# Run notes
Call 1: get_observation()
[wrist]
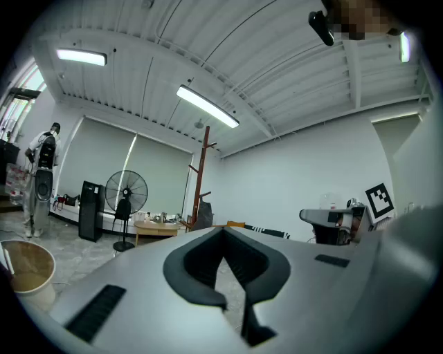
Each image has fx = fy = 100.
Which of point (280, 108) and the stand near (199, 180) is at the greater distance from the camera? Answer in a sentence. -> Point (280, 108) sits farther back.
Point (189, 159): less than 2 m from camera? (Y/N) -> N
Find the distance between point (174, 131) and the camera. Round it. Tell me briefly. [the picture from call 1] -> 2.7 m, roughly.
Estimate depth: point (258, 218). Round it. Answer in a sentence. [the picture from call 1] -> It's roughly 2.2 m from the lens.
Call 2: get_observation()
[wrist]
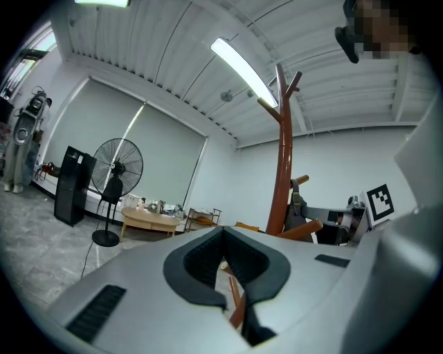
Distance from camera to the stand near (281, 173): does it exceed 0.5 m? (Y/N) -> N
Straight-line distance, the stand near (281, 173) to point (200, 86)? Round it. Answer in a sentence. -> It's about 2.2 m.
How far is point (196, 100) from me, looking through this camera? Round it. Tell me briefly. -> Depth: 1.9 m.
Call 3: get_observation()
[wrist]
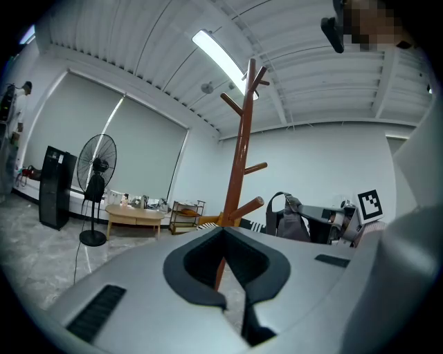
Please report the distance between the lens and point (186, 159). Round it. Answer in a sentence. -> Its depth is about 2.5 m.
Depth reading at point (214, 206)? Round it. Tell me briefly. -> Depth: 2.7 m.
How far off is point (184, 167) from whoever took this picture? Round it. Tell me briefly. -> Roughly 2.4 m from the viewpoint.
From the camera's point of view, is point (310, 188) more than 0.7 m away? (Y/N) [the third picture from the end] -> Y
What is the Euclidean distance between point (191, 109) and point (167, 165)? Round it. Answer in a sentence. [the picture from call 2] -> It's about 1.5 m.
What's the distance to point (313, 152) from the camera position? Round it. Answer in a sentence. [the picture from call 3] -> Its depth is about 1.5 m.
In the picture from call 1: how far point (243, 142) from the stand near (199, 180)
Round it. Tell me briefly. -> ~2.5 m
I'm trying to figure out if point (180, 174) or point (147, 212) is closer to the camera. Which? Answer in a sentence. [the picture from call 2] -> Point (147, 212) is in front.
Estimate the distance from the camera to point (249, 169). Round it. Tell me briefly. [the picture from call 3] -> Depth: 0.3 m.
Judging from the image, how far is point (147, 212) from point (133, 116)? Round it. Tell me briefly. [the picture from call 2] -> Roughly 2.0 m in a straight line.
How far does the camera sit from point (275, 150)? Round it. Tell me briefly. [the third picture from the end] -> Estimated at 2.3 m.
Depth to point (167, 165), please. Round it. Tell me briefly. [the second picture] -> Roughly 2.1 m.
